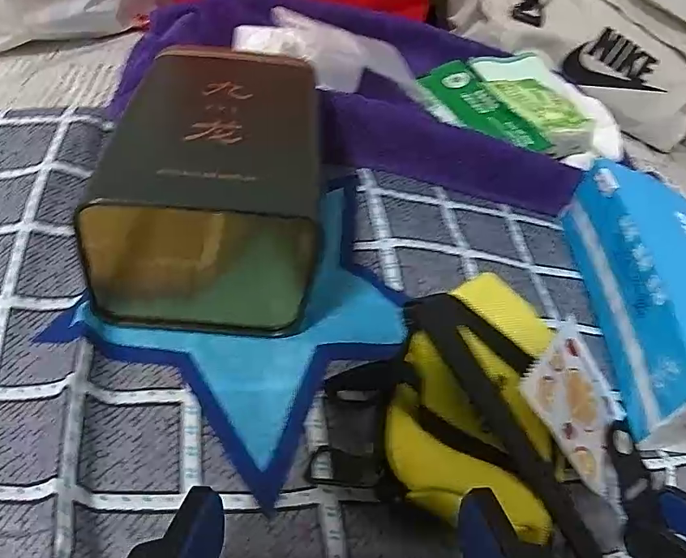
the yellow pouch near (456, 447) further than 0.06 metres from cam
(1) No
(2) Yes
2
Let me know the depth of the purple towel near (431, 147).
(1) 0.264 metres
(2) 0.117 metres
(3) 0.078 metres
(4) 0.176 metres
1
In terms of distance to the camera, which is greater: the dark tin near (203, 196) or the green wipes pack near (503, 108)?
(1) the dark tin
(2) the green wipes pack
2
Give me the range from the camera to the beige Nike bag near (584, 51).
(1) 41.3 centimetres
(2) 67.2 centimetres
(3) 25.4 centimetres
1
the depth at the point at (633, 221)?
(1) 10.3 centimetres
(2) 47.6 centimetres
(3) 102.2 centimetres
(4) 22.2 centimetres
4
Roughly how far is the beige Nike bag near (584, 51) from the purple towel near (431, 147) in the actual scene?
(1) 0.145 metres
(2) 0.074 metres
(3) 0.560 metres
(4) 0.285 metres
4
